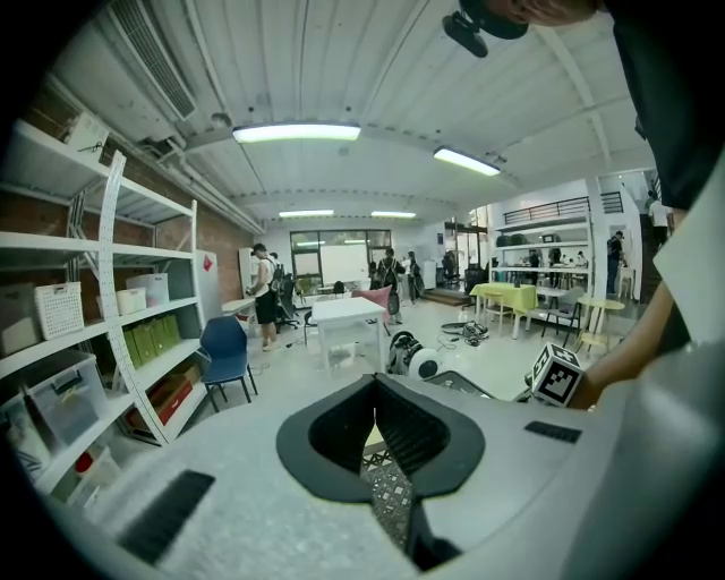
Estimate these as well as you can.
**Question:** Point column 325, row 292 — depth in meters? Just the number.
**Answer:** 5.20

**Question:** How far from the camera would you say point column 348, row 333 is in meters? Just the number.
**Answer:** 1.47

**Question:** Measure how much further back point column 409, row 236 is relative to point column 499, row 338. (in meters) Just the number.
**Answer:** 2.90

